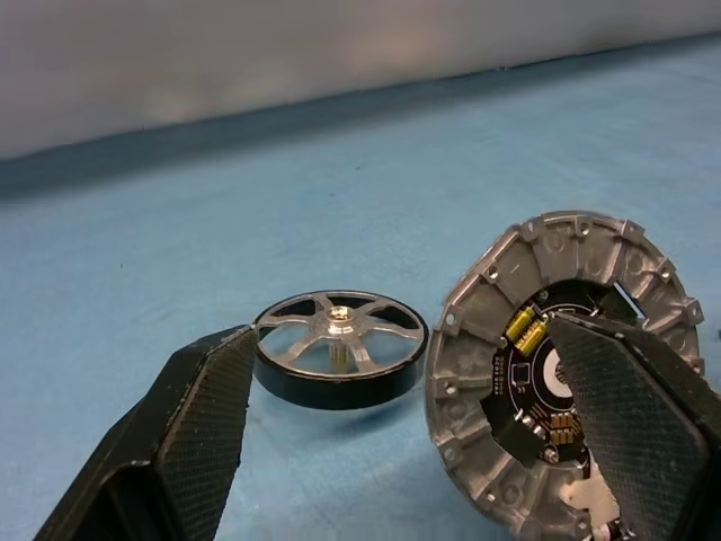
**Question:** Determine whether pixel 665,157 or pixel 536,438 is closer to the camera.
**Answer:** Pixel 536,438

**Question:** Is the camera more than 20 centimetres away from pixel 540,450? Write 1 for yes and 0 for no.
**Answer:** 0

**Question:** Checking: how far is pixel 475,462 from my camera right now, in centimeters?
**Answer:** About 12 centimetres

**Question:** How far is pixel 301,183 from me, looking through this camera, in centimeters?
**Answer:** About 40 centimetres

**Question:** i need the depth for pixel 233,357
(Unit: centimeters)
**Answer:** About 9 centimetres

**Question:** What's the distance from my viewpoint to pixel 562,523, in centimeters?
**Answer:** About 13 centimetres

